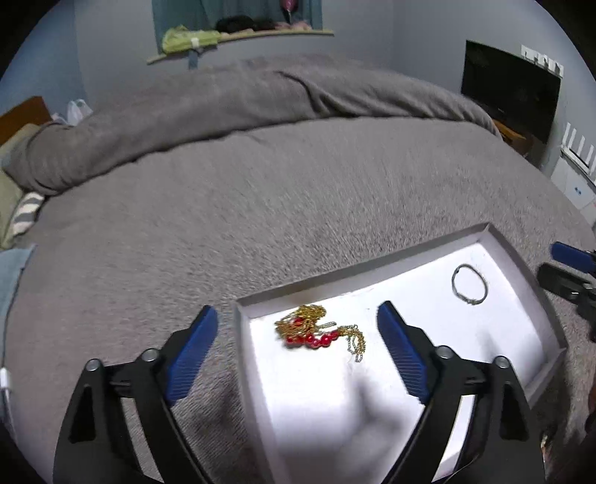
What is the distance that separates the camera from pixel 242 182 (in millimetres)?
337

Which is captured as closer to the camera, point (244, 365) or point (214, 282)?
point (244, 365)

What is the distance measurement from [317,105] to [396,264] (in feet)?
1.495

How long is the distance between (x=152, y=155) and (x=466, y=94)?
179.0cm

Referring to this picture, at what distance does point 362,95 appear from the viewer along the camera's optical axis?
486 mm

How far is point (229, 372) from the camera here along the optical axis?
16.4 centimetres

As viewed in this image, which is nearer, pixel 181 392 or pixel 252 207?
pixel 181 392

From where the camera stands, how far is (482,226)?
8.08 inches

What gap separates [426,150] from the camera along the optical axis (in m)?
0.389

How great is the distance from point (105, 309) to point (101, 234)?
0.535 ft

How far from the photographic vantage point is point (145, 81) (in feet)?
4.000

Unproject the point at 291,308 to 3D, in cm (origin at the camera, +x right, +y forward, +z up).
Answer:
(-0.6, 19.7, -5.5)

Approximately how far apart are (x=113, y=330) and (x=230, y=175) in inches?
11.29

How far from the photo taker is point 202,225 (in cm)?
27.9

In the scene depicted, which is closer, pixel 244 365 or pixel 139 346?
pixel 244 365

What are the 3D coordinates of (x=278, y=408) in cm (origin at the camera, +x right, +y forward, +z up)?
(-1.5, 14.4, -12.5)

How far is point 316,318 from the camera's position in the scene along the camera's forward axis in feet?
0.623
